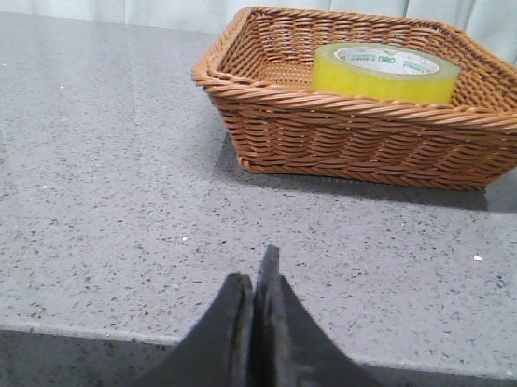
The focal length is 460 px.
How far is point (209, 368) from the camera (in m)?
0.072
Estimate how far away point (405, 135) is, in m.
0.268
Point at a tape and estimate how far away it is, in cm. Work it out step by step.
Pixel: (386, 81)
Edge pixels: (315, 63), (455, 80)
Size in the image = √((455 - 315)² + (80 - 63)²) = 141 px
Actual size ≈ 10.2 cm
Depth = focal length · actual size / size in the image = 460 · 10.2 / 141 = 33.3 cm
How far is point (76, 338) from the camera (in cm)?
18.2
